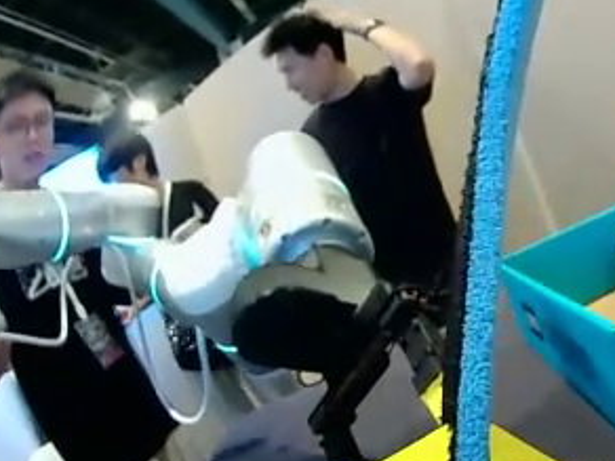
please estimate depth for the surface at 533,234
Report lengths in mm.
That's 1669 millimetres.
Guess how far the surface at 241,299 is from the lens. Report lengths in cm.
Estimated at 27 centimetres.
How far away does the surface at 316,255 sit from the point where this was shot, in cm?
Looks like 31 centimetres.
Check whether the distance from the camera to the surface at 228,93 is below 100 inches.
Yes
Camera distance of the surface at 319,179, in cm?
Roughly 40 centimetres.
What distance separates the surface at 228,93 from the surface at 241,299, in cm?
Estimated: 176 centimetres.
